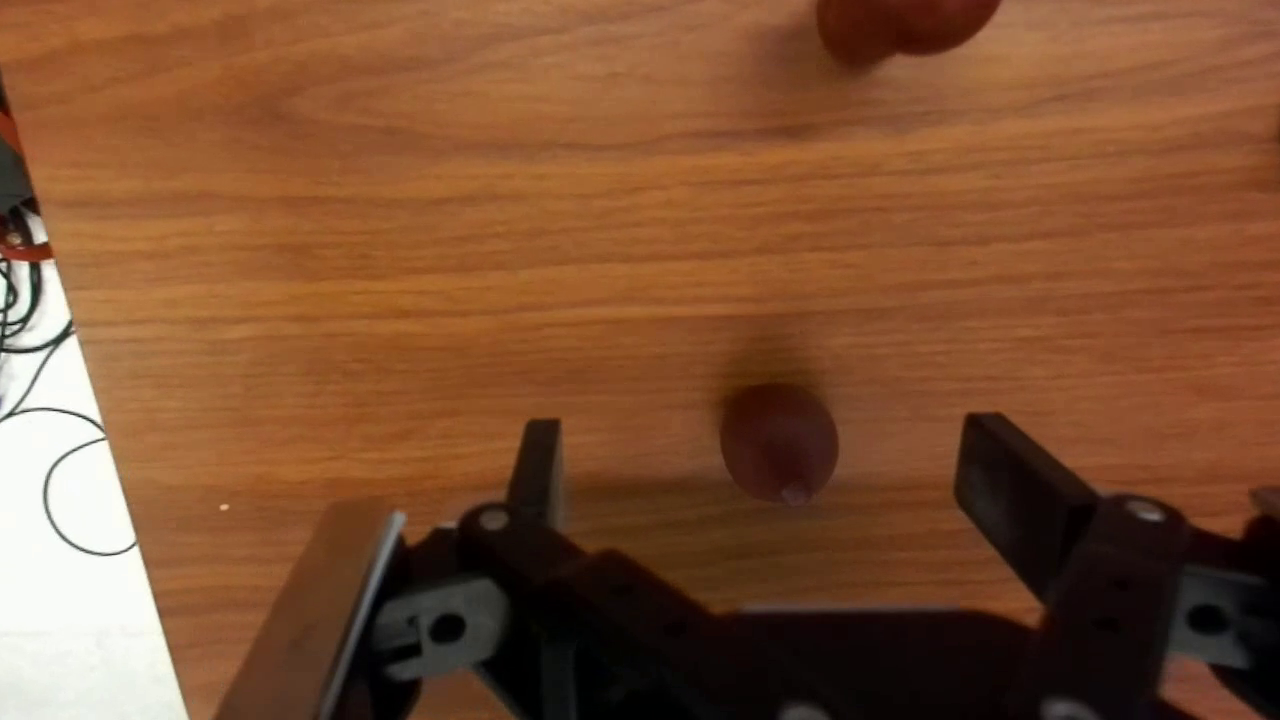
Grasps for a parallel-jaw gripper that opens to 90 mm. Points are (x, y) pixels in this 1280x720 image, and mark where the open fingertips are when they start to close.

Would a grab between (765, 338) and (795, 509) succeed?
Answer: Yes

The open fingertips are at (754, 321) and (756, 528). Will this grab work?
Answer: Yes

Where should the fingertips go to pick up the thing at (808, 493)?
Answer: [[750, 535], [806, 314]]

